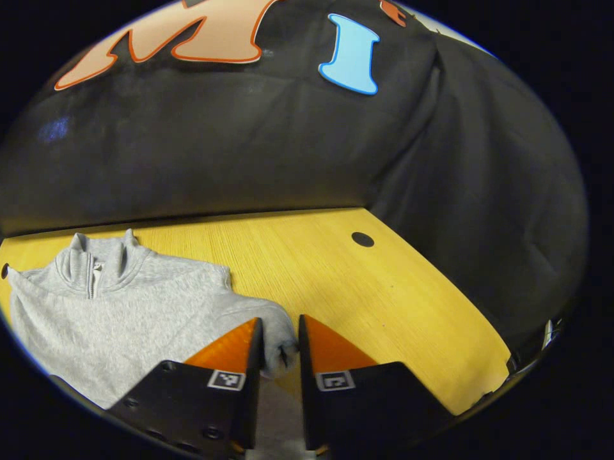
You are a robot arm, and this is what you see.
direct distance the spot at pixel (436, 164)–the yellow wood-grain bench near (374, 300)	21 in
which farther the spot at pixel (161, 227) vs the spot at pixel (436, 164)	the spot at pixel (436, 164)
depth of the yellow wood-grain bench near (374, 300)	11 in
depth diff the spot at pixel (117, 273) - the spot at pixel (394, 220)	-18 in
